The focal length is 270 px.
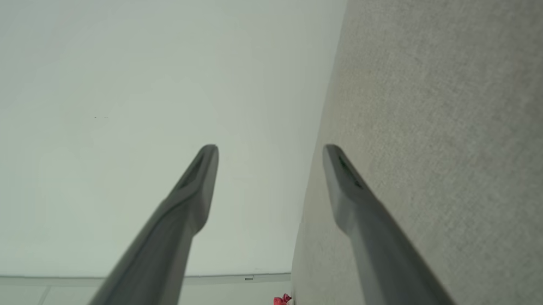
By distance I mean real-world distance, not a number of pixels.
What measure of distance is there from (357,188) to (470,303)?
0.116 m

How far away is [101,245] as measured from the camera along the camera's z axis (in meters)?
0.889

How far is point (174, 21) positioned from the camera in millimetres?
530

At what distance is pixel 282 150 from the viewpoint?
73.8 cm

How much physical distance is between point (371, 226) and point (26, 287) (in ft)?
4.084

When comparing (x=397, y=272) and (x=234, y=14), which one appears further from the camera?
(x=234, y=14)

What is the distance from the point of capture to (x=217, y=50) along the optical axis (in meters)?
0.571

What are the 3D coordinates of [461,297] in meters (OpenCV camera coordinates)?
(0.102, 0.078, 0.144)

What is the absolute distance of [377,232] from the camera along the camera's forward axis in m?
0.071

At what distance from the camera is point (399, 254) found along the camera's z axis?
2.54 inches

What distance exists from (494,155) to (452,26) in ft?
0.248

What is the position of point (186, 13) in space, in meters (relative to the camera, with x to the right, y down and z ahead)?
(-0.175, -0.286, 0.524)

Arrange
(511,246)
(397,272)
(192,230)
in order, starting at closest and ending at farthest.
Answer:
(397,272) < (192,230) < (511,246)

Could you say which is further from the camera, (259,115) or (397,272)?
(259,115)

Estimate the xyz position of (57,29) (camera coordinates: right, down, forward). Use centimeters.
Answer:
(-44.6, -25.5, 51.6)

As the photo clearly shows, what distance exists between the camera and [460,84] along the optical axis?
140 mm

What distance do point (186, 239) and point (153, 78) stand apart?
60.6cm

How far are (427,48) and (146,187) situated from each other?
2.572 feet

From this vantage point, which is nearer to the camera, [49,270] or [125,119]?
[125,119]

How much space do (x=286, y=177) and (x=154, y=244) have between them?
2.400 feet

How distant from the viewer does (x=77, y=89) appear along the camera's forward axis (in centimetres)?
59.2

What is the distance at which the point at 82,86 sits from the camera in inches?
23.26

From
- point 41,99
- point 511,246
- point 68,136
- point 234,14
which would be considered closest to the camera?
point 511,246
